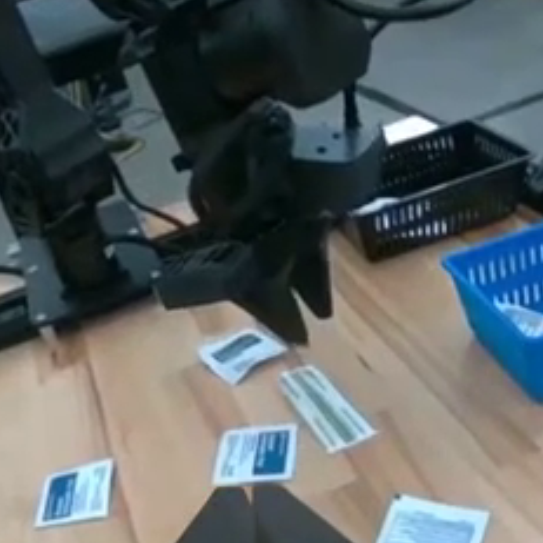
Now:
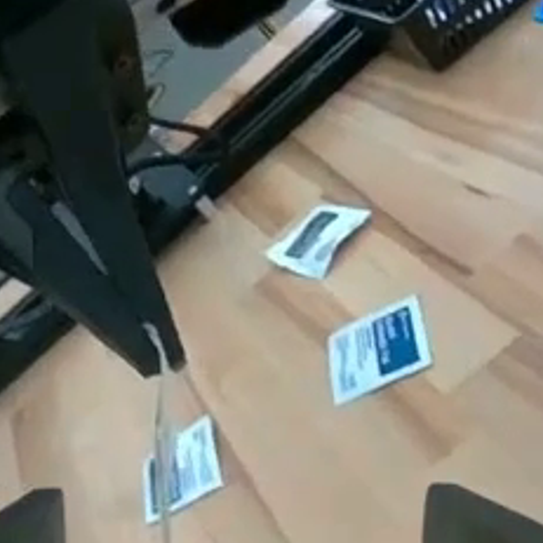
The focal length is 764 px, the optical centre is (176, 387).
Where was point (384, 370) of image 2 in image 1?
[256, 471]
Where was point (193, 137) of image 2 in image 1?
[171, 227]
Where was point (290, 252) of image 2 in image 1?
[215, 355]
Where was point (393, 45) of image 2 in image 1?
[345, 228]
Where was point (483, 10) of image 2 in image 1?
[415, 232]
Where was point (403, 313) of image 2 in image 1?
[283, 434]
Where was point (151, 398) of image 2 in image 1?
[67, 429]
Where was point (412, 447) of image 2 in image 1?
hidden
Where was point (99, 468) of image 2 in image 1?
[6, 470]
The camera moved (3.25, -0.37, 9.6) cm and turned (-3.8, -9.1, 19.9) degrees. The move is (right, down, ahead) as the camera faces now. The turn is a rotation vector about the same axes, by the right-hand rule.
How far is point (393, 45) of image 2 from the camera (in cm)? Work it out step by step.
In image 1: (345, 228)
Lens distortion: small
Without the rotation = (345, 228) rotated by (3.8, 9.1, -19.9) degrees = (401, 94)
Disparity in y = 94 - 45 = 49 px
Pixels from centre = 94 - 387 = -293 px
Depth = (focal length * move down - pixels from centre * move ahead) / disparity = (764 * (-0.37) - (-293) * 9.6) / 49 = (-282.68 - (-2812.8)) / 49 = 2530.12 / 49 = 51.6 cm
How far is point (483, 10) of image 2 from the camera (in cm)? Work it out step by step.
In image 1: (415, 232)
Lens distortion: small
Without the rotation = (415, 232) rotated by (3.8, 9.1, -19.9) degrees = (476, 68)
Disparity in y = 68 - 10 = 58 px
Pixels from centre = 68 - 387 = -319 px
Depth = (focal length * move down - pixels from centre * move ahead) / disparity = (764 * (-0.37) - (-319) * 9.6) / 58 = (-282.68 - (-3062.4)) / 58 = 2779.72 / 58 = 47.9 cm
